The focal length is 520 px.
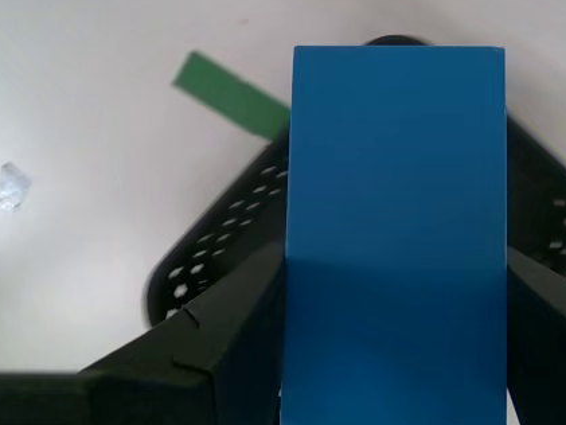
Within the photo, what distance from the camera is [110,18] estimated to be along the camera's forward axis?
320mm

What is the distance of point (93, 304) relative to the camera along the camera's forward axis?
1.102 feet

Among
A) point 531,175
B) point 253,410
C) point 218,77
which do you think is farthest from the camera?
point 218,77

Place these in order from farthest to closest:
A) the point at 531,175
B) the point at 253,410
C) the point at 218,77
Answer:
1. the point at 218,77
2. the point at 531,175
3. the point at 253,410

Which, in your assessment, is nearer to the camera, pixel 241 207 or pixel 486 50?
pixel 486 50

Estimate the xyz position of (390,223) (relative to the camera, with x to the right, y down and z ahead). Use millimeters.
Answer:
(20, 2, 94)

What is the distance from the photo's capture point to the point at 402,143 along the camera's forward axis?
0.093 metres

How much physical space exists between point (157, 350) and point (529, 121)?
0.801 feet

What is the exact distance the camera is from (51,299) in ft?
1.131

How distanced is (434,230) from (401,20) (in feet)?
0.689

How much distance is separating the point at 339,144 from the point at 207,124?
22.0 cm

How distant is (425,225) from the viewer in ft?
0.303

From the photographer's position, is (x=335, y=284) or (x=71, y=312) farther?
(x=71, y=312)

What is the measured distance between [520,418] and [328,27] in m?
0.239

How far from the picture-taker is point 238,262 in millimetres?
301

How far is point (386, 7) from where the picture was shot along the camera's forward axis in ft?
0.888

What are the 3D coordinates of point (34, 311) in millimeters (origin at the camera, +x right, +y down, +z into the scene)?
(-154, 61, 349)

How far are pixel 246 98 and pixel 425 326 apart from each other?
8.99 inches

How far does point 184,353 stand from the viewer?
64mm

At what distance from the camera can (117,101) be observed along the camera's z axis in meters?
0.322

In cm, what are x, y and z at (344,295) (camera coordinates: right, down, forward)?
(1.1, 1.5, 9.5)

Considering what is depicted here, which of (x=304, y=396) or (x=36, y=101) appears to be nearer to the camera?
(x=304, y=396)

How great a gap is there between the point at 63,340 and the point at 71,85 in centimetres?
15.8
